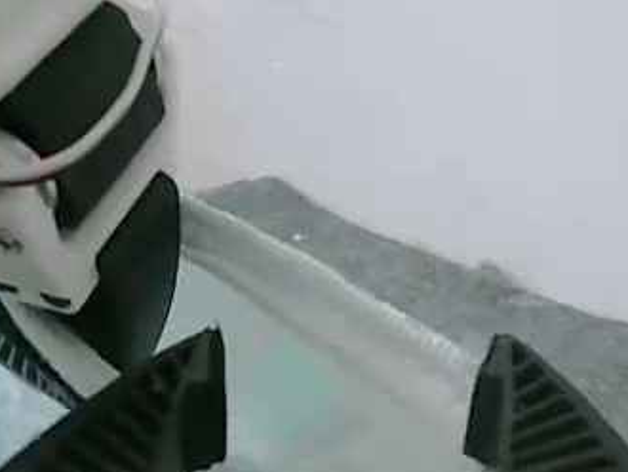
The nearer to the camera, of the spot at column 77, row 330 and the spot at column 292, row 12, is the spot at column 77, row 330.
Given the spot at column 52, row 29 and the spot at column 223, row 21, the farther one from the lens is the spot at column 223, row 21.
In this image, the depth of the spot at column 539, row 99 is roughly 48.6 centimetres.
